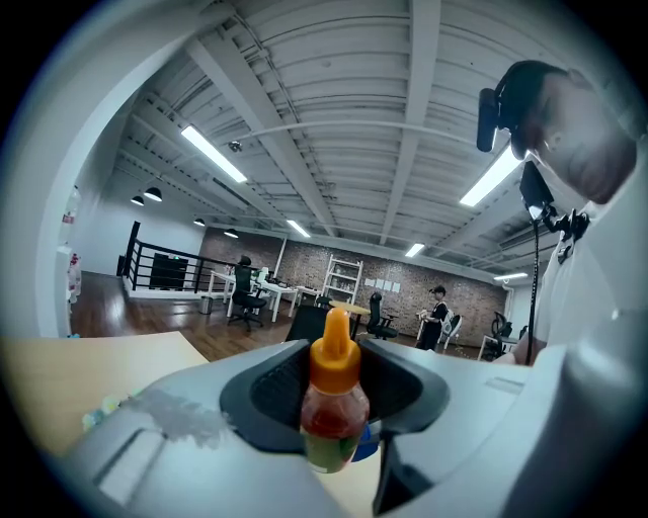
Which one is more distant from the lens: pixel (x=420, y=210) or pixel (x=411, y=343)? Answer: pixel (x=411, y=343)
Could you work out the distance between pixel (x=402, y=234) and pixel (x=248, y=307)? Answer: approx. 4.26 m
Does the gap between the lens and pixel (x=215, y=231) exceed 3.4 m? True or false? Answer: true
How much more depth does pixel (x=402, y=234) have than pixel (x=289, y=338)? Answer: approx. 3.04 m
How far off is pixel (x=420, y=210) from pixel (x=215, y=231)? Answer: approx. 6.86 m
Check whether the distance from the camera to pixel (x=248, y=307) exceeds 5 m. True or false? Answer: false
how far away is pixel (x=405, y=296) from the camera in this shot Answer: approx. 4.54 m
